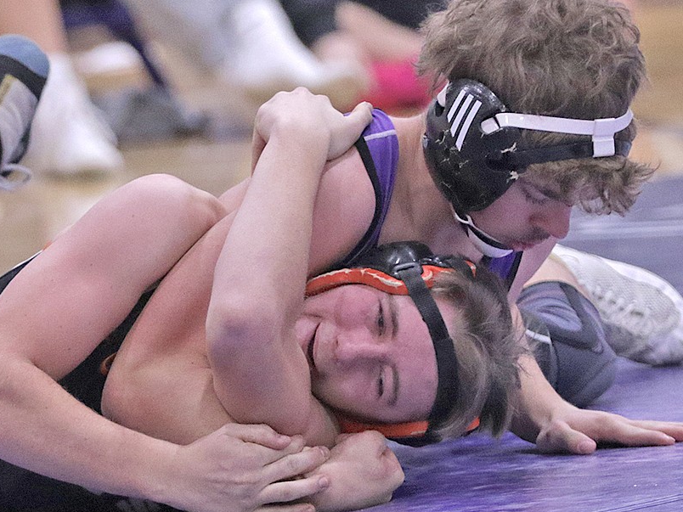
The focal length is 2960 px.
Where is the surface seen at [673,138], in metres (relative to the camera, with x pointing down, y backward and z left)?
(-0.41, -10.20, -1.15)

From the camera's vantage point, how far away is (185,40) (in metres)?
11.4

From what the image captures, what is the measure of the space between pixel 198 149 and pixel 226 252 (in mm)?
7936

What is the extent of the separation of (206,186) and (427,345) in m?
5.24

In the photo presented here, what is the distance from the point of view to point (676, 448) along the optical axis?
12.0 feet

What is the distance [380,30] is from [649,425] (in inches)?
340

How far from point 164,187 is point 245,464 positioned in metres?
0.41

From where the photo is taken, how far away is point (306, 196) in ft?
11.2

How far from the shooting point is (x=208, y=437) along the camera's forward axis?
3306mm

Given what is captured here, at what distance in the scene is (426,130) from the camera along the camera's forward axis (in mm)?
3887

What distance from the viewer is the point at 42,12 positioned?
9682 millimetres

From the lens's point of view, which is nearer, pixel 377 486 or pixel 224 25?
pixel 377 486

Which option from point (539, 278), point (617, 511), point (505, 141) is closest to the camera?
point (617, 511)

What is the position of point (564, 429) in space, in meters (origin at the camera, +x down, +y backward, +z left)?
(0.23, -3.86, -0.29)

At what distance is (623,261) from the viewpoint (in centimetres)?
629

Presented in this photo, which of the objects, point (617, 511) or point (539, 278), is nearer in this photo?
point (617, 511)

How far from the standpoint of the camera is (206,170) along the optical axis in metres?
9.65

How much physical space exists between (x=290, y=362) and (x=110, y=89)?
11.1 meters

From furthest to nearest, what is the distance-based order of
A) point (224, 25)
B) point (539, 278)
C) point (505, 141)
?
point (224, 25)
point (539, 278)
point (505, 141)

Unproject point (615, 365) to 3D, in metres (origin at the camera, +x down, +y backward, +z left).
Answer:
(0.17, -4.49, -0.42)

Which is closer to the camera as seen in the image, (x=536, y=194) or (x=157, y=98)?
(x=536, y=194)

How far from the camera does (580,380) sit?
4.34 meters

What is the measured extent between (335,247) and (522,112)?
0.96 ft
